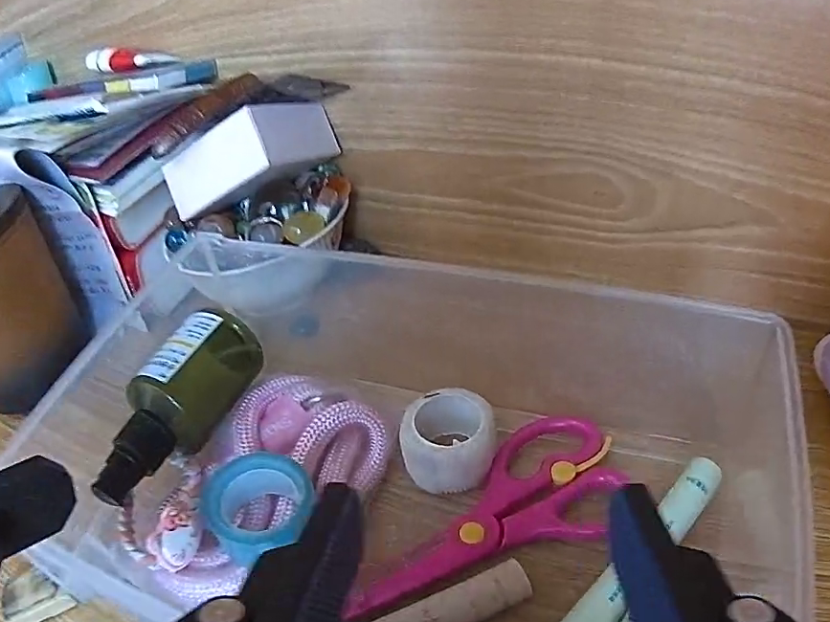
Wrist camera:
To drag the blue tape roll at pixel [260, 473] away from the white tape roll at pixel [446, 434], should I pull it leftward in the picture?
yes
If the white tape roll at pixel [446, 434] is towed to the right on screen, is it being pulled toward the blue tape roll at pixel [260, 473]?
no
